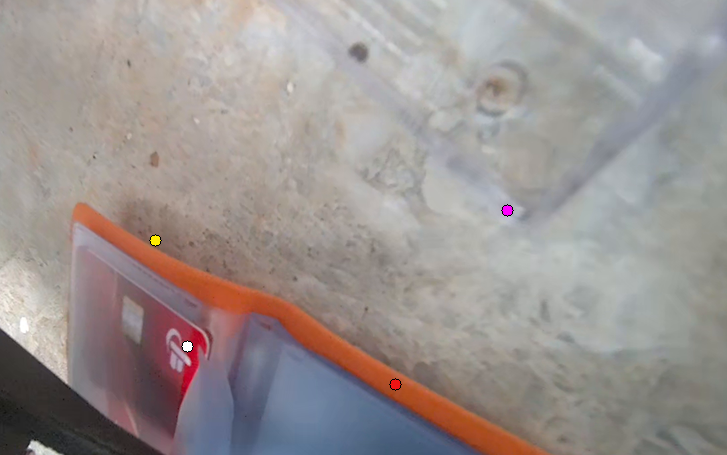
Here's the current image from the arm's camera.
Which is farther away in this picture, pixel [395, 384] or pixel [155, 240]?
pixel [155, 240]
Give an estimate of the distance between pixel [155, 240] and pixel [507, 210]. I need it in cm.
9.3 cm
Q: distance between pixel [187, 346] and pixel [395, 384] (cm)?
6.1 cm
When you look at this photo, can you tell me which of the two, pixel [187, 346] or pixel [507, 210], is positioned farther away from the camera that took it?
pixel [187, 346]
